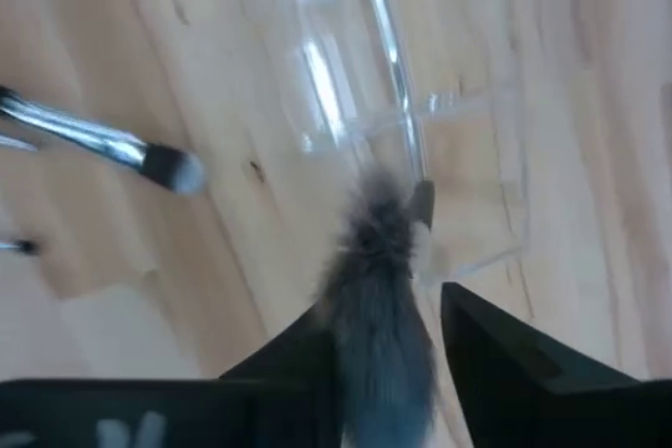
**Tell me whether the makeup brush at column 172, row 167 or the fluffy grey-headed brush at column 390, row 422 is closer to the end effector's fingertips.**
fluffy grey-headed brush

